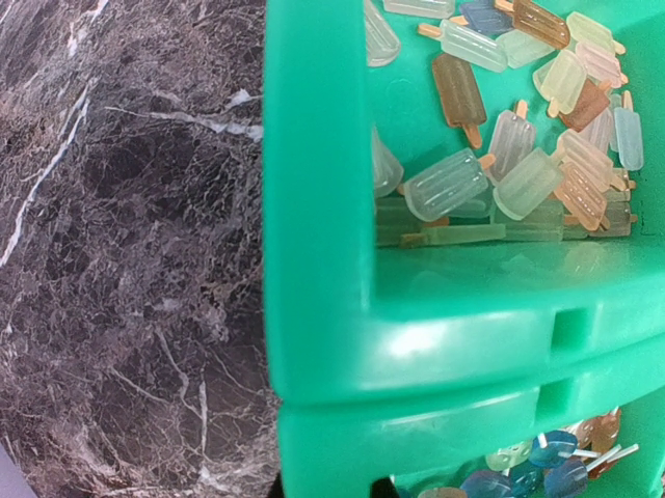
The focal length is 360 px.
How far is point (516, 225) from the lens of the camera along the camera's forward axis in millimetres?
106

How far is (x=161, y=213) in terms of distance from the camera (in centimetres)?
15.2

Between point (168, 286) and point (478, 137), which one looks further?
point (168, 286)

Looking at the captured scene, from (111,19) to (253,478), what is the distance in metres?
0.265

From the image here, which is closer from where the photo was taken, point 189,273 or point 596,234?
point 596,234

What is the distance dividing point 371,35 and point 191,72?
89 mm

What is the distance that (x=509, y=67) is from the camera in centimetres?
10.7

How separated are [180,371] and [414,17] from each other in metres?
0.183

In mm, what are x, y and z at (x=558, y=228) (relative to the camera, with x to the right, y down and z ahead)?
(83, -8, 107)

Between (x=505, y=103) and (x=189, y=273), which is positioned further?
(x=189, y=273)

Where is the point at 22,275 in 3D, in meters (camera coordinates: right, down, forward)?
(-0.191, 0.016, 0.170)

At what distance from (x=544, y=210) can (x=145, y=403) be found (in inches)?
8.04

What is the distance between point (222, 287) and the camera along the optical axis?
5.94 inches

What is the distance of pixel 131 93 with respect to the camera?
14.9 centimetres

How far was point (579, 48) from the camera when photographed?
4.12 inches

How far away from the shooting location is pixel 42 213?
0.163 m

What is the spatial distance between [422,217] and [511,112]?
54 millimetres

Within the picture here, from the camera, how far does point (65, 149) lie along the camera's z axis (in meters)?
0.157

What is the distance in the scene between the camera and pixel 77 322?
16.5cm

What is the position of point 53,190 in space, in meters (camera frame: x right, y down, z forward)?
(-0.154, -0.034, 0.161)
